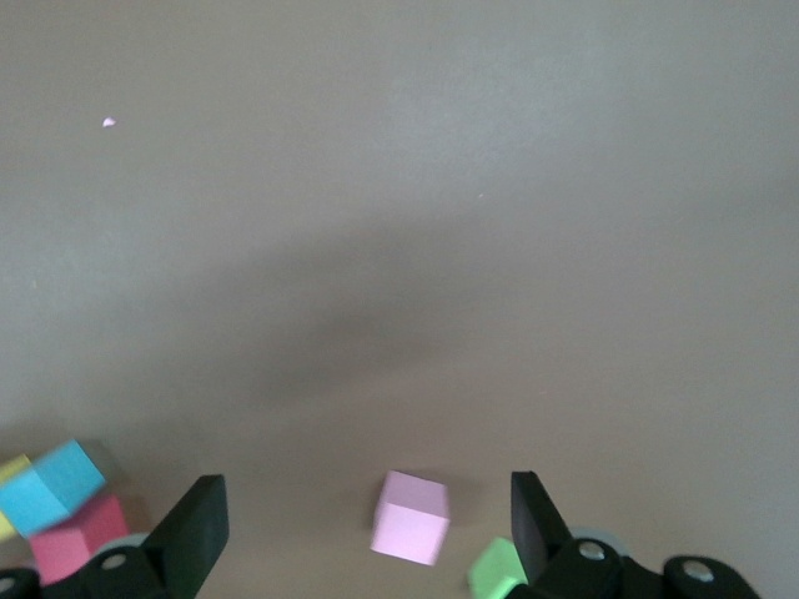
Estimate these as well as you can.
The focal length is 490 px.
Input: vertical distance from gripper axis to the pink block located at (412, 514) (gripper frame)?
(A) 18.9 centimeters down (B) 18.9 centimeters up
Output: (A) 18.9 centimeters down
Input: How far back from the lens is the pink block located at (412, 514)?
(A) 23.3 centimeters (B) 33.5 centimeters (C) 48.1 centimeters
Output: (C) 48.1 centimeters
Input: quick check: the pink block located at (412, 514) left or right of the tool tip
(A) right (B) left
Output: (A) right
